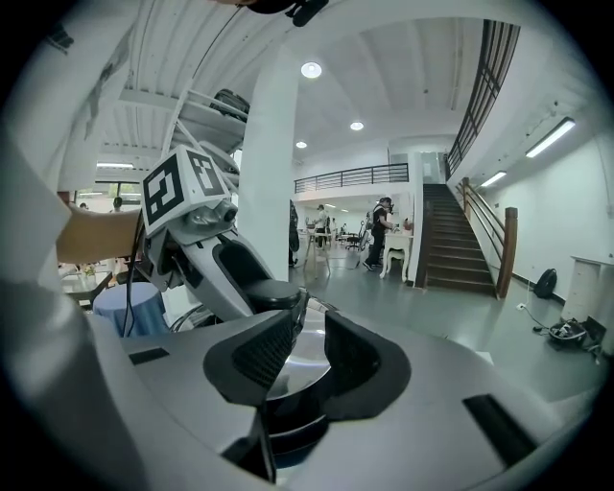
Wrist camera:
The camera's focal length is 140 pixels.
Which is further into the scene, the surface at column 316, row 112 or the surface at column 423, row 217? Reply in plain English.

The surface at column 316, row 112.

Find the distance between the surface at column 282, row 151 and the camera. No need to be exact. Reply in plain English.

82 cm or so.

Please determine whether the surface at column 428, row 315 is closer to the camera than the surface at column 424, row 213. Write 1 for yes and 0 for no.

1

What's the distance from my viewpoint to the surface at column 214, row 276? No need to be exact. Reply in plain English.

That's 12 cm.

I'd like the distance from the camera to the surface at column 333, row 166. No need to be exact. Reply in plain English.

It's about 663 cm away.

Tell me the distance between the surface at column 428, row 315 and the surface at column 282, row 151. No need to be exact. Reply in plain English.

The distance is about 200 cm.

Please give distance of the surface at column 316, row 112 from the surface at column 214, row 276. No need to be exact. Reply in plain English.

Best guess: 701 cm.

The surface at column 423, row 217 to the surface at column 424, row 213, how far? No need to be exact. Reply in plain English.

roughly 6 cm

